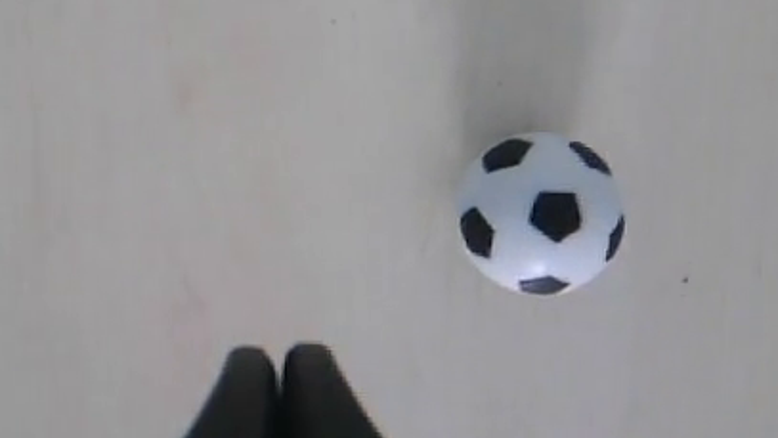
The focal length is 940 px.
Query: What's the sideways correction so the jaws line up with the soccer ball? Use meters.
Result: From here, 0.053 meters right.
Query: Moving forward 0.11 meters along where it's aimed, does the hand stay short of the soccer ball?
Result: no
